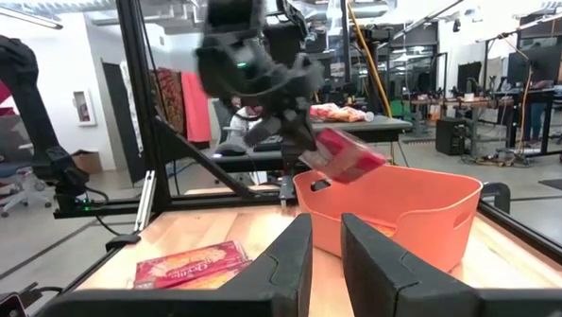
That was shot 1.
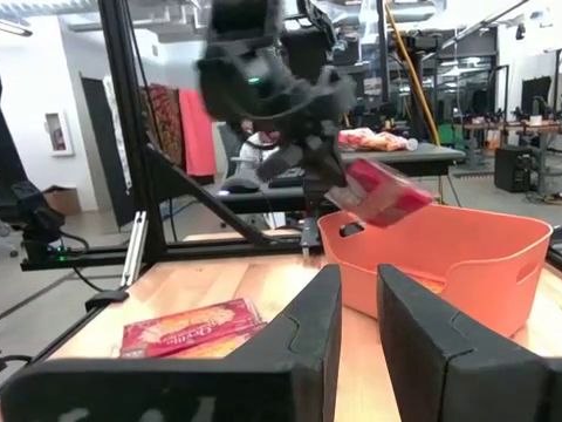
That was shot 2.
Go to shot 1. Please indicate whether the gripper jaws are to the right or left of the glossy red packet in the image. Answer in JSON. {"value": "right"}
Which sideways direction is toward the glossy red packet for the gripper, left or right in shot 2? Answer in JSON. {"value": "left"}
